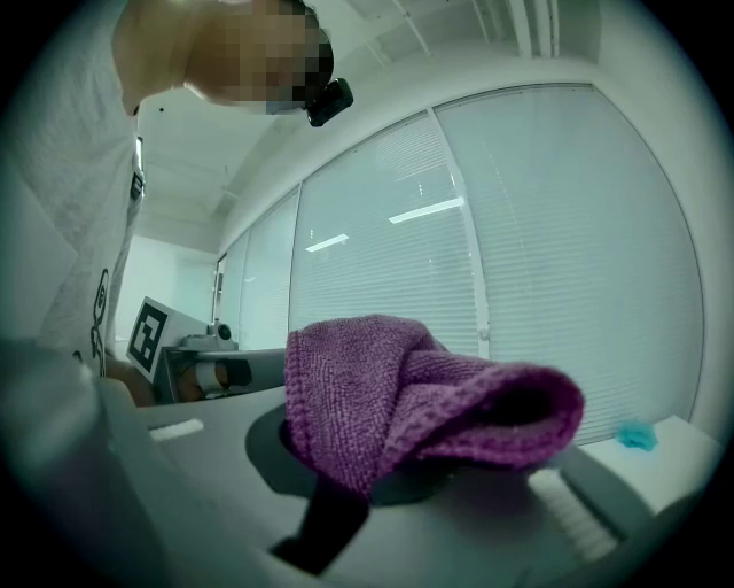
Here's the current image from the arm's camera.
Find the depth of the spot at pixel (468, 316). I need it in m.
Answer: 0.558
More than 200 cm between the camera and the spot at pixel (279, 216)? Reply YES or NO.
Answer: NO.
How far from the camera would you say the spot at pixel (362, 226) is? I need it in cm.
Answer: 88.9
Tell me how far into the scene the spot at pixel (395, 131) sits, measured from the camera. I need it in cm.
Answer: 85.2
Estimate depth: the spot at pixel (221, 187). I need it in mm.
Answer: 2277
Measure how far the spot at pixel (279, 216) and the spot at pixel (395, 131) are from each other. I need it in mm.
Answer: 1252
